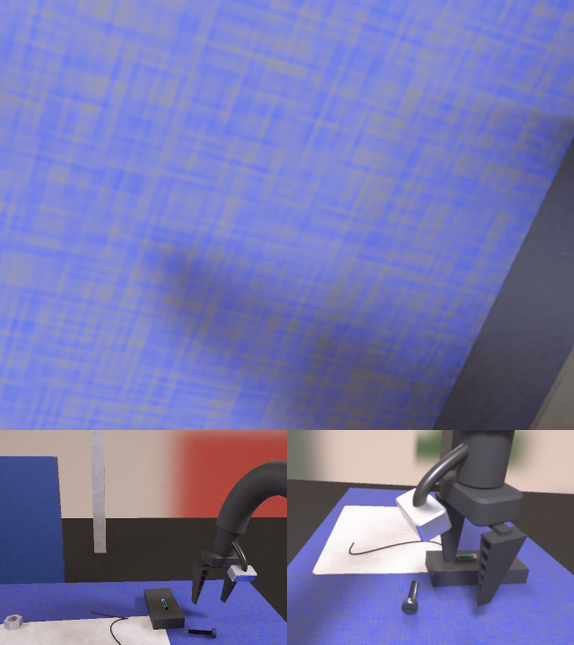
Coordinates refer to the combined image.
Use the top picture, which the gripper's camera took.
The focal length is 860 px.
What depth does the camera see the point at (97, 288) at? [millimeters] That's 180 millimeters.
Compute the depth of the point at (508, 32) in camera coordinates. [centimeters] It's roughly 17.3 centimeters from the lens.
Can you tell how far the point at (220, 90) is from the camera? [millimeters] That's 165 millimeters.
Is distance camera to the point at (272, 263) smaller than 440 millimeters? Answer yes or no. yes
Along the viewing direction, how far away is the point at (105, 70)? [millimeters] 158 millimeters, roughly.
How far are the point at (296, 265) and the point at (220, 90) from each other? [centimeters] Roughly 4.5 centimeters in a straight line.
